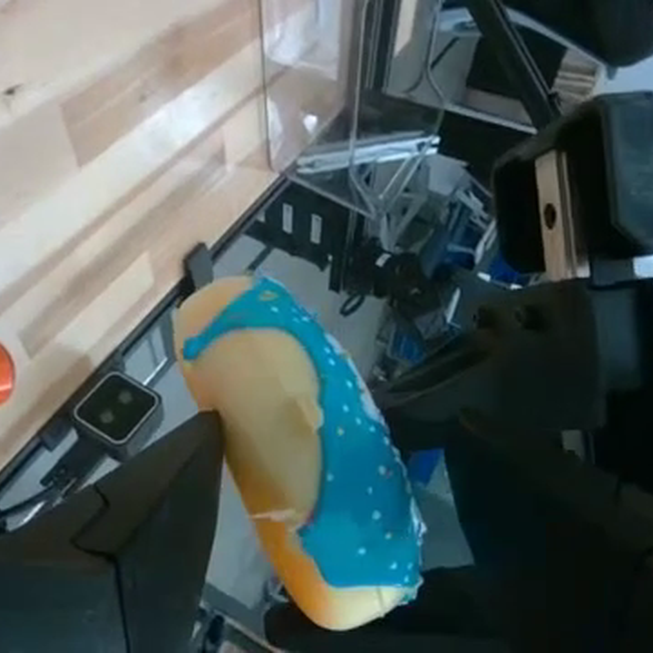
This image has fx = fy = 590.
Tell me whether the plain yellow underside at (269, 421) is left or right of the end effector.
left

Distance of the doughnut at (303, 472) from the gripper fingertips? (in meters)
0.011 m

